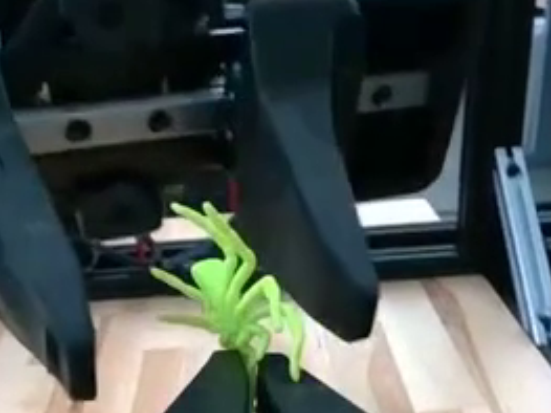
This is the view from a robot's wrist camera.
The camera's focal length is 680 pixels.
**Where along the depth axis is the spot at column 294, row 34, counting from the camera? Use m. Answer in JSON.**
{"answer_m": 0.148}

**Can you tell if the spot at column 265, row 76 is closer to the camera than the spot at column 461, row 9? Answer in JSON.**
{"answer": true}

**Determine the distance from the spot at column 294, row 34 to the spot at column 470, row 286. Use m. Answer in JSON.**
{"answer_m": 0.449}

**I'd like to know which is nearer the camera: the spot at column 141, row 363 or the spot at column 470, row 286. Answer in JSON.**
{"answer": "spot at column 141, row 363"}

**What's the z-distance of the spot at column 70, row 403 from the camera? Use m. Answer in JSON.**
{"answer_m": 0.431}

